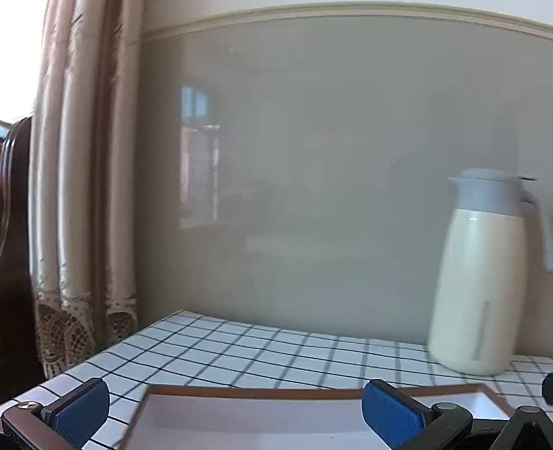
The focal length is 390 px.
Which of the point at (11, 93) and the point at (287, 316) is at the greater distance from the camera?
The point at (11, 93) is further.

Camera distance of the point at (341, 88), in cm?
Looks like 60.9 centimetres.

Can you measure the point at (503, 166) to the point at (341, 88), in cm?
About 29.0 centimetres.

How far off is the point at (503, 166) from whoever took this picture, in cm?
Roughly 54.0 centimetres from the viewpoint.

What is the depth value of the point at (367, 202), in cm?
Around 60.2 centimetres.

I'd like to know the distance between the point at (287, 316) and the point at (352, 172). Report lengths in cm.
About 26.1 centimetres.

How far does the point at (352, 172) lie from the point of view of this shot, in cm?
Roughly 60.7 centimetres from the viewpoint.

What distance separates the point at (81, 241) from the camera, in cm?
59.5 centimetres or so.

